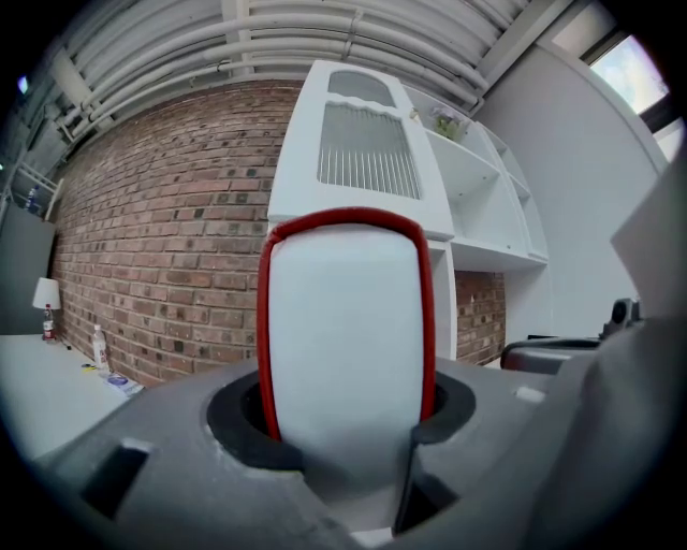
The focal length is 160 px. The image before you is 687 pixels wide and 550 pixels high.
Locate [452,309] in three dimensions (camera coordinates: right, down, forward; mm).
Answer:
(181, 63, 237)

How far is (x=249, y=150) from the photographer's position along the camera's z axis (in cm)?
52.6

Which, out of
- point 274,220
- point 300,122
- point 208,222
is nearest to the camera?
point 274,220

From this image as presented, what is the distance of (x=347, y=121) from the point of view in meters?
0.26

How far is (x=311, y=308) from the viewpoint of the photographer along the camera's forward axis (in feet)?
0.18

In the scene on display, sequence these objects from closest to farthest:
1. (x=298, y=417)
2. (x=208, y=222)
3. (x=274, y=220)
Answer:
(x=298, y=417)
(x=274, y=220)
(x=208, y=222)

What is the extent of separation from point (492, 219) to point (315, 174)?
64.1cm

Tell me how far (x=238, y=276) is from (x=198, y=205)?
33.3 centimetres

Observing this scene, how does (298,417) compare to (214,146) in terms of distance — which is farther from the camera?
(214,146)

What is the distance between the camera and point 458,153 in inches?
14.31

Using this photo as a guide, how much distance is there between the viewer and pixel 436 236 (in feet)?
0.81

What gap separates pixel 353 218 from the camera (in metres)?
0.06

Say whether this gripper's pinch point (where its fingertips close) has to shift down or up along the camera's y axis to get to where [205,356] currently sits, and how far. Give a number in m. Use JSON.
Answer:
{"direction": "down", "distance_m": 0.217}

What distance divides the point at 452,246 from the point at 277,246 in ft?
1.11

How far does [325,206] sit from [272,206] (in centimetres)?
7.0

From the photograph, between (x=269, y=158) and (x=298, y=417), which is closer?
(x=298, y=417)

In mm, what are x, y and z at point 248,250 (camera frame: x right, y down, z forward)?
(-306, -68, 476)

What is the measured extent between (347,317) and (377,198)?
0.22 m

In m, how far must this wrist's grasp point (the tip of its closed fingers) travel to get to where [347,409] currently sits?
0.06

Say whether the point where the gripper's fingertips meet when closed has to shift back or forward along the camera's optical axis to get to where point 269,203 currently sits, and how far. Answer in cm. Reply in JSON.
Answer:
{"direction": "forward", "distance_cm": 8.2}

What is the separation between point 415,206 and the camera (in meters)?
0.24

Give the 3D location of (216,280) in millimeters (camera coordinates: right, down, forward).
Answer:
(-406, 28, 439)

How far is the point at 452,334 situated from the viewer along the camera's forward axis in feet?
0.75

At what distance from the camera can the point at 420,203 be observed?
0.24 m

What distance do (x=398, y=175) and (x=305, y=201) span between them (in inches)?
6.85

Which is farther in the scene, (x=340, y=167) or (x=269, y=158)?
(x=269, y=158)

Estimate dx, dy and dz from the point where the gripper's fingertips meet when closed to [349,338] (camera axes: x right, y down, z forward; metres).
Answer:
(-0.006, -0.031, -0.058)
